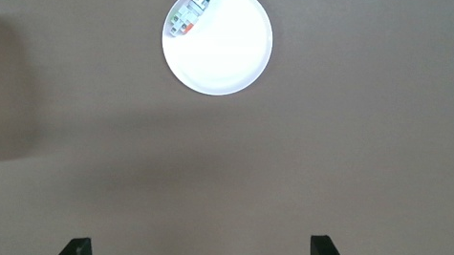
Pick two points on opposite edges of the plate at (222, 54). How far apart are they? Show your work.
True size ~ 18.3 cm
Edges: (162, 39), (271, 39)
Apparent size = 271 - 162 = 109 px
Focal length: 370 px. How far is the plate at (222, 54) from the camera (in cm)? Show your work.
Distance from the camera = focal length * true size / apparent size = 370 * 18.3 / 109 = 62.1 cm
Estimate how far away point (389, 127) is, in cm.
65.4
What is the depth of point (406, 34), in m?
0.629
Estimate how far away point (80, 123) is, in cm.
66.2
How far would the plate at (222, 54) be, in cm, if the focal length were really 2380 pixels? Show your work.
Distance from the camera = focal length * true size / apparent size = 2380 * 18.3 / 109 = 399.6 cm
